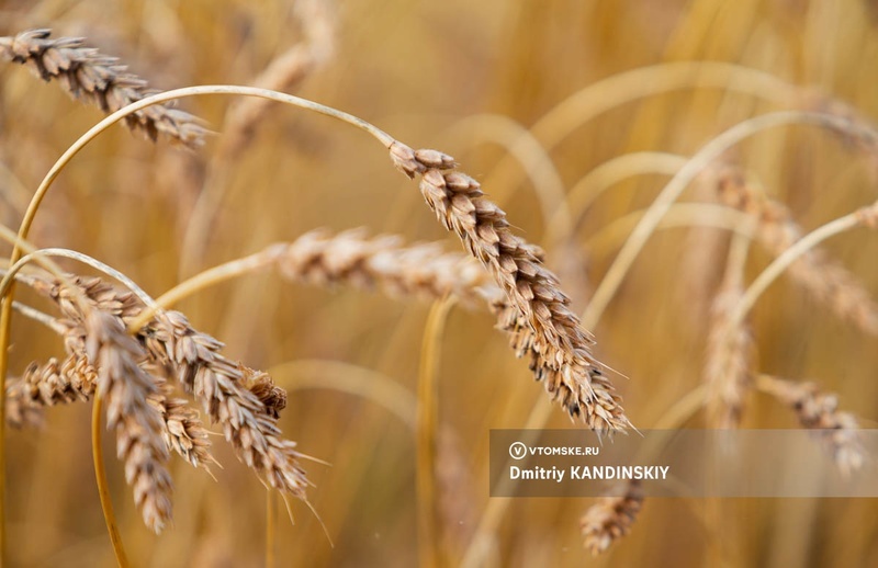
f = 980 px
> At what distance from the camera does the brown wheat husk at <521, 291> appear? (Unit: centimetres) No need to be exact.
approximately 23 cm
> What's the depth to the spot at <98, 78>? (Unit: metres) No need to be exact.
approximately 0.26 m
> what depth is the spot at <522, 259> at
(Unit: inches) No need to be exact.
approximately 9 in
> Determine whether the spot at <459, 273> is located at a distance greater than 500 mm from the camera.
no
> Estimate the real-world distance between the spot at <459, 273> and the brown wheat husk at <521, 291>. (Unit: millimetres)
approximately 64 mm
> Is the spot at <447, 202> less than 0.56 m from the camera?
yes
